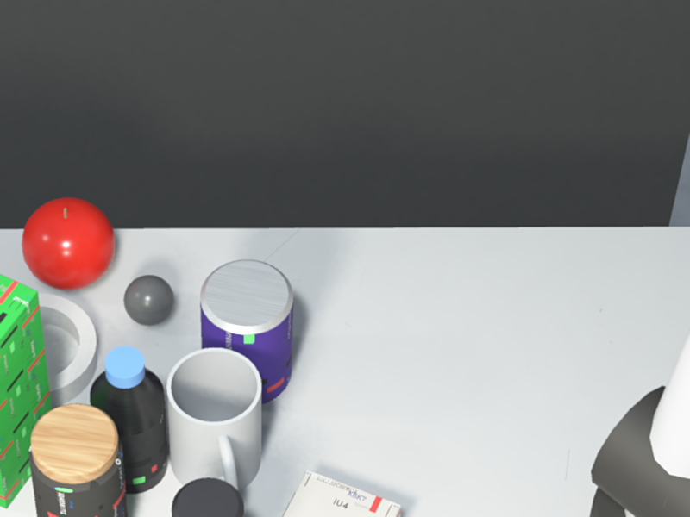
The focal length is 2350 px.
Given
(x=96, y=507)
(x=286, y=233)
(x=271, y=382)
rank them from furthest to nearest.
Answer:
(x=286, y=233), (x=271, y=382), (x=96, y=507)

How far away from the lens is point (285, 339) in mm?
1876

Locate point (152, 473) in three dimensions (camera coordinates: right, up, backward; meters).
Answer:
(-0.152, -0.170, -1.858)

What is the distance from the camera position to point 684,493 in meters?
1.737

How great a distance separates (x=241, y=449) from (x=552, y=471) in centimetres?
25.8

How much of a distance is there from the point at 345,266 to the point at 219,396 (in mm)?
198

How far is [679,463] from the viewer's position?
1.733 meters

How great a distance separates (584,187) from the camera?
94.93 inches

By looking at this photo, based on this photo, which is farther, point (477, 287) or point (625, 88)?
point (625, 88)

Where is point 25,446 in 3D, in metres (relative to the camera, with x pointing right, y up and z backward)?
(-0.250, -0.148, -1.841)

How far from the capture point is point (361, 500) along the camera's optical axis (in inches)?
72.46

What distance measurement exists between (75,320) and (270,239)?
0.195 m

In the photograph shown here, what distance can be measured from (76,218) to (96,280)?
0.058 m

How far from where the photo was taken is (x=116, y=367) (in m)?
1.774

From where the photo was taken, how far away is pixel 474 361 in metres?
1.961

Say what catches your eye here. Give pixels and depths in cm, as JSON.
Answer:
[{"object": "can", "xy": [251, 319], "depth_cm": 184.4}, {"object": "jar", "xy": [78, 464], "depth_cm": 171.1}]

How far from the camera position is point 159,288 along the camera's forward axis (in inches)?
76.67

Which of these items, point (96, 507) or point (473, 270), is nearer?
point (96, 507)
